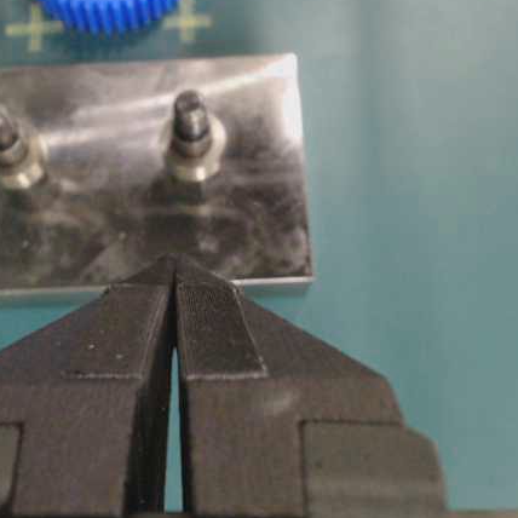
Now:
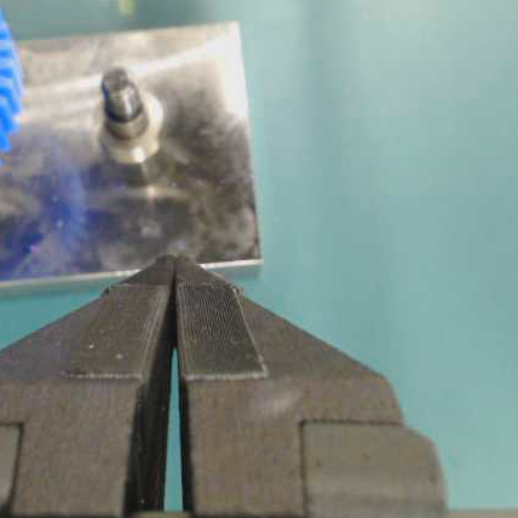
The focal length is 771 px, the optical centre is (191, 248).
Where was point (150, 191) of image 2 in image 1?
[208, 209]
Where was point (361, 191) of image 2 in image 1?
[407, 218]
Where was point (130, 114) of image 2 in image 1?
[197, 134]
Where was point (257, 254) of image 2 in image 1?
[308, 272]
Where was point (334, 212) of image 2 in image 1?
[381, 236]
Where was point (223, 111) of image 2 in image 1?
[279, 137]
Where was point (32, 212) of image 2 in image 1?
[95, 224]
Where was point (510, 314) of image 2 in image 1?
out of view
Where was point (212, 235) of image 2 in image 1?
[266, 252]
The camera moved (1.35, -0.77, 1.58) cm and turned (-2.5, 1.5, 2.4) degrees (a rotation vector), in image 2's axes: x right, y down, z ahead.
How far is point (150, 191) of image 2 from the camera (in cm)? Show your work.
Match in image 1: (208, 209)
Lens distortion: small
Without the rotation = (208, 209) rotated by (2.5, -1.5, -2.4) degrees = (185, 175)
Shift in x = 185 - 150 = 35 px
Pixels from centre = 185 - 191 = -6 px
Depth = (focal length · move right - pixels from centre · move ahead) / shift = (771 · 1.35 - (-6) · 1.58) / 35 = (1040.85 - (-9.48)) / 35 = 1050.33 / 35 = 30.0 cm
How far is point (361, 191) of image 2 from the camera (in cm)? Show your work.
Match in image 1: (407, 218)
Lens distortion: small
Without the rotation = (407, 218) rotated by (2.5, -1.5, -2.4) degrees = (384, 176)
Shift in x = 384 - 361 = 23 px
Pixels from centre = 384 - 191 = 193 px
Depth = (focal length · move right - pixels from centre · move ahead) / shift = (771 · 1.35 - 193 · 1.58) / 23 = (1040.85 - 304.94) / 23 = 735.91 / 23 = 32.0 cm
